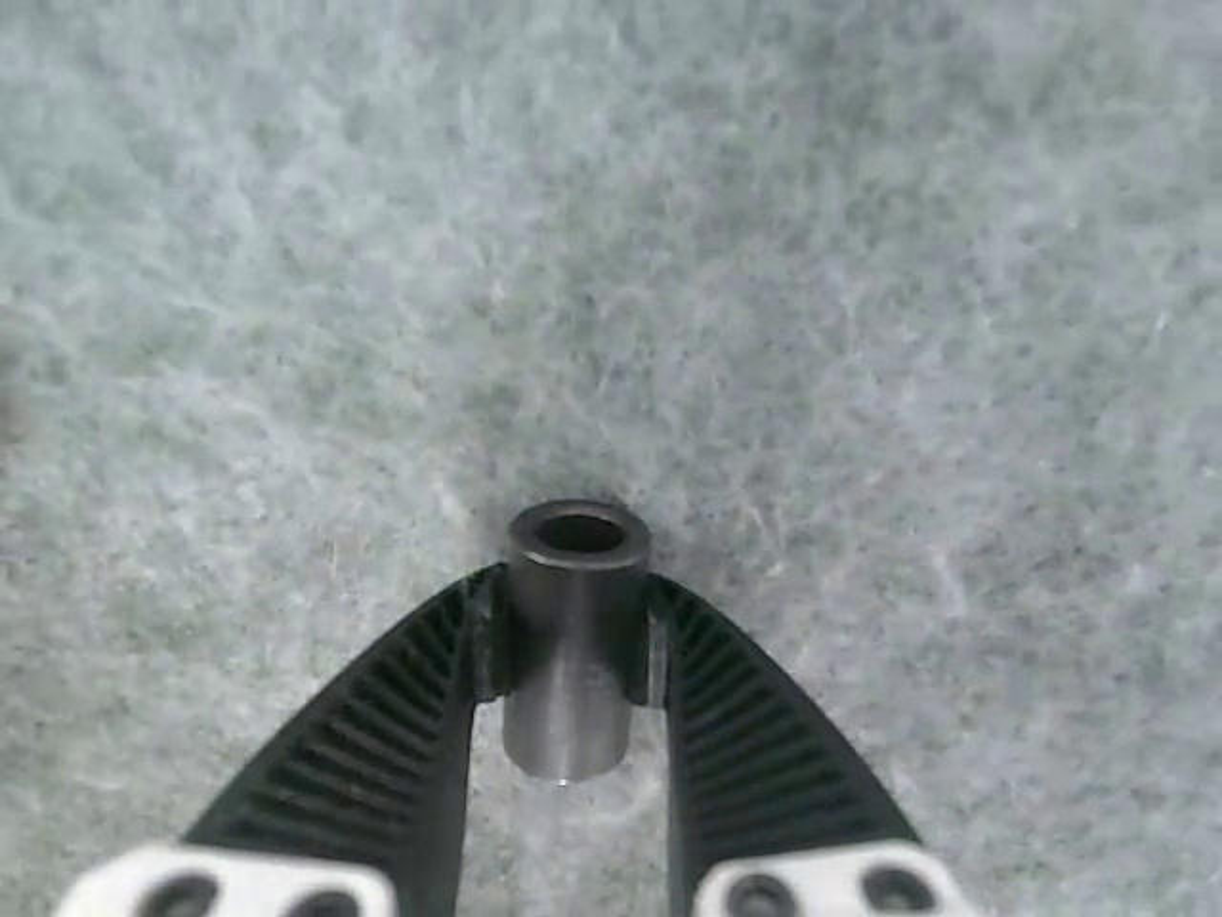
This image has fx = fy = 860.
I'd like to know the width of the short dark metal sleeve at (569, 654). Answer in mm.
Answer:
18 mm or so.
Measure longest side of the short dark metal sleeve at (569, 654). Answer in mm.
Answer:
That's around 38 mm.
From the camera, how far is the short dark metal sleeve at (569, 654)? Answer in mm.
Answer:
Estimated at 110 mm.
